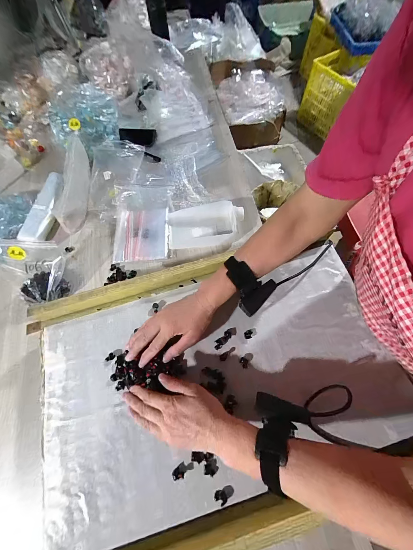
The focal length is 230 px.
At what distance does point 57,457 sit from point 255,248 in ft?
1.473

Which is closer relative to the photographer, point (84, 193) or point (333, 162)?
point (333, 162)

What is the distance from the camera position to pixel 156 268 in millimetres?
584

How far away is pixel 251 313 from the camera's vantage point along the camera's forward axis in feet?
1.257

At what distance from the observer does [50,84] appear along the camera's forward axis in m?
0.779

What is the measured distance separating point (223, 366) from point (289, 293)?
187 mm

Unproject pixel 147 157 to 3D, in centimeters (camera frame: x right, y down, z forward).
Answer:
(-17.6, -35.4, 69.5)

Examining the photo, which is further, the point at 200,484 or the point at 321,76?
the point at 321,76

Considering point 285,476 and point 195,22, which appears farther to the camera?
point 195,22

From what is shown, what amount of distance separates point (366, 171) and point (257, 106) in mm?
1648

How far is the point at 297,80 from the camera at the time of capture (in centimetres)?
188.2

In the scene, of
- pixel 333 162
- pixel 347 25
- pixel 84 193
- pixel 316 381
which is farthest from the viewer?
pixel 347 25

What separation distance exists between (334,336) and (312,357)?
0.057 metres

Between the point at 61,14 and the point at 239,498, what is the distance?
1363 millimetres

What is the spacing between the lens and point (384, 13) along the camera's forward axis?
142.5 centimetres

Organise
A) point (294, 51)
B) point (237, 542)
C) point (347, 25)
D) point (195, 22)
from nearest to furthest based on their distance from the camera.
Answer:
point (237, 542), point (195, 22), point (347, 25), point (294, 51)

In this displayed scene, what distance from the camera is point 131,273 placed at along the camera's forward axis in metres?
0.574

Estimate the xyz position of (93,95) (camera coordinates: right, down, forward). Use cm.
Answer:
(-31.1, -49.6, 63.7)

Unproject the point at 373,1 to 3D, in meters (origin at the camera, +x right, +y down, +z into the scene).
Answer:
(1.021, -1.679, 1.414)

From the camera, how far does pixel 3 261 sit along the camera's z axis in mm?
457

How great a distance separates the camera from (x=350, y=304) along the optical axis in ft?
1.416

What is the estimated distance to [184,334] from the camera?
1.221 ft

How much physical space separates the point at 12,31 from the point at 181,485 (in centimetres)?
145.5
